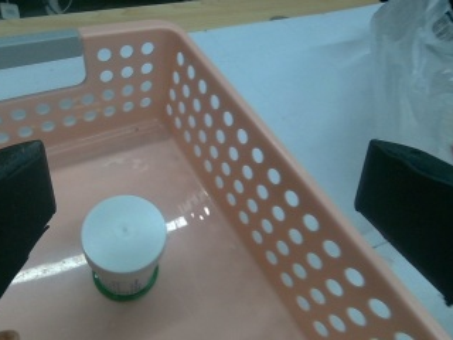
**Question:** Can I get the width of the small white-capped jar? Reply in plain English.
**Answer:** From the image, the width of the small white-capped jar is estimated at 1.5 inches.

**Question:** depth of the small white-capped jar
Reply in plain English.
**Answer:** Along the camera's viewing axis, the small white-capped jar is 5.6 inches out.

**Question:** Distance of the grey handle from the lens? Reply in plain English.
**Answer:** In camera coordinates, the grey handle has a depth of 6.6 inches.

